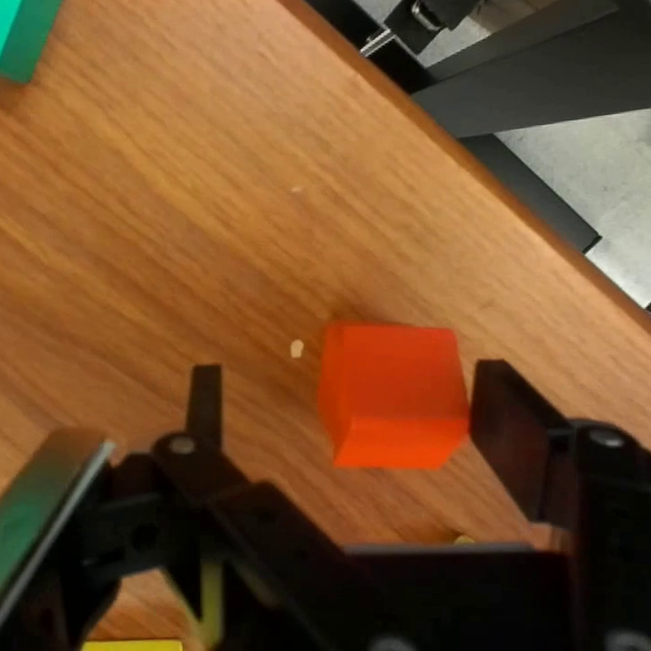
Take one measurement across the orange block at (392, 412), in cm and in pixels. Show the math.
Physical size ≈ 3.8 cm
Endpoints: (392, 467), (394, 325)
Apparent size = sqrt((394 - 392)^2 + (467 - 325)^2) = 142 px
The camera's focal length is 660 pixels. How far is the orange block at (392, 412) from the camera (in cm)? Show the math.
Depth = focal length * physical size / apparent size = 660 * 3.8 / 142 = 17.7 cm
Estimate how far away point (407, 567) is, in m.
0.093
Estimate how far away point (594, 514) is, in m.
0.094
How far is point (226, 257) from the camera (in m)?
0.201
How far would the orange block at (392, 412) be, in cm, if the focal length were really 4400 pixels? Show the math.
Depth = focal length * physical size / apparent size = 4400 * 3.8 / 142 = 117.7 cm
